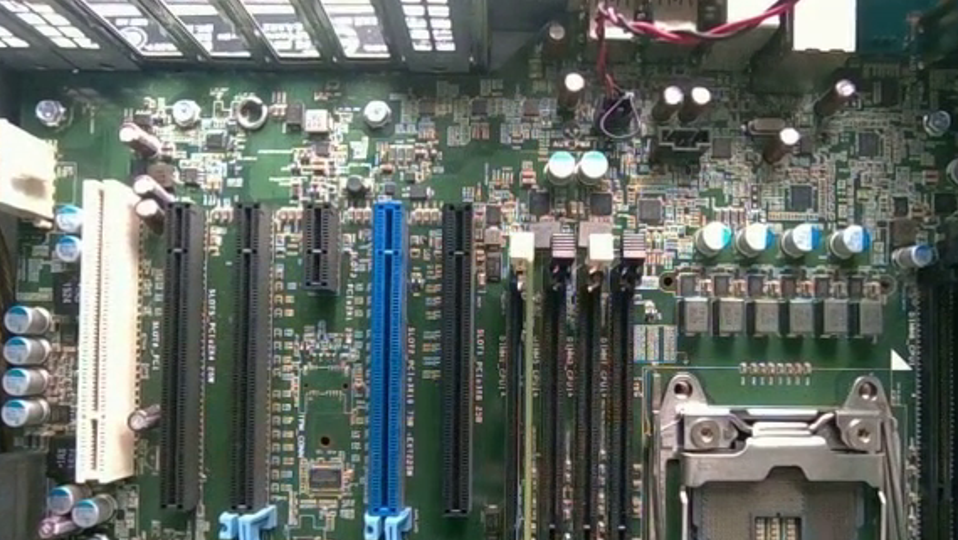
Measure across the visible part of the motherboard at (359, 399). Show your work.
True span: about 27.3 cm
Opposite edges: (7, 404), (918, 392)
Apparent span = sqrt((918 - 7)^2 + (404 - 392)^2) = 911 px
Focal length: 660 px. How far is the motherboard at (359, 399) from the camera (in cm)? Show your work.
Distance = focal length * true span / apparent span = 660 * 27.3 / 911 = 19.8 cm
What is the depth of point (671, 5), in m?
0.188
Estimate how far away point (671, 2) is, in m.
0.187
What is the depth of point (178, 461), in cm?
19.2
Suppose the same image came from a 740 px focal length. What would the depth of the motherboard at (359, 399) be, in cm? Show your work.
Distance = focal length * true span / apparent span = 740 * 27.3 / 911 = 22.2 cm
